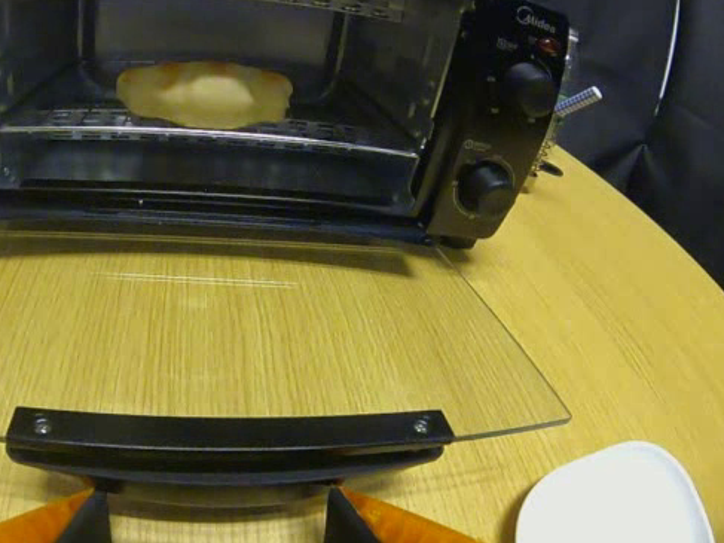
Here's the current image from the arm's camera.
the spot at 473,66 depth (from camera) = 22.1 cm
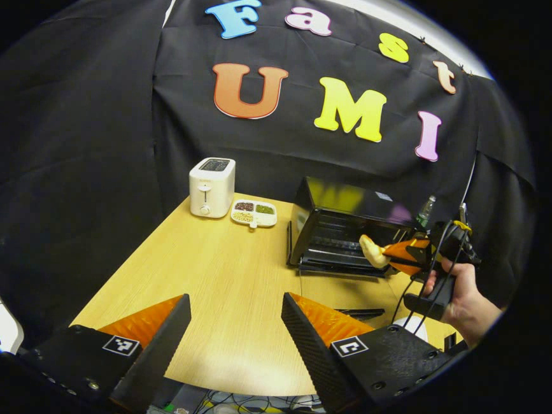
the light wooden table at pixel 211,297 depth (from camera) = 35.2 cm
